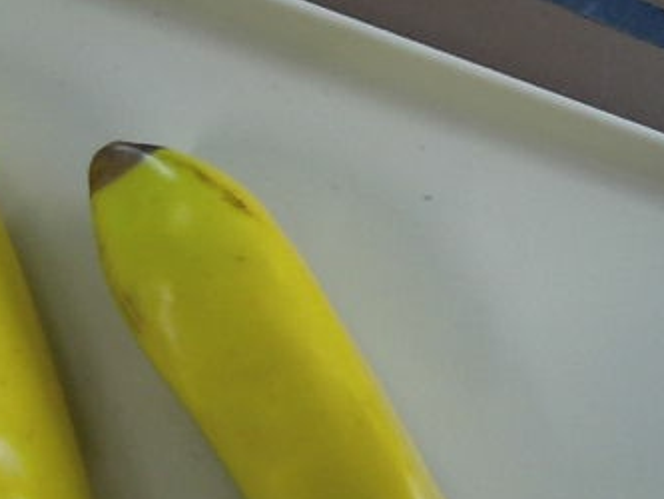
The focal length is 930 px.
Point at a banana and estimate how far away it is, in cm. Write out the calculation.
Pixel: (222, 304)
Edge pixels: (204, 432), (352, 340)
Apparent span = √((352 − 204)² + (432 − 340)²) = 174 px
Actual span ≈ 3.1 cm
Distance = focal length × actual span ÷ apparent span = 930 × 3.1 ÷ 174 = 16.6 cm
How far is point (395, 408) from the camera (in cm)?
20.0
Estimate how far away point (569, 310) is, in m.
0.210
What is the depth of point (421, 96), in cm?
21.2
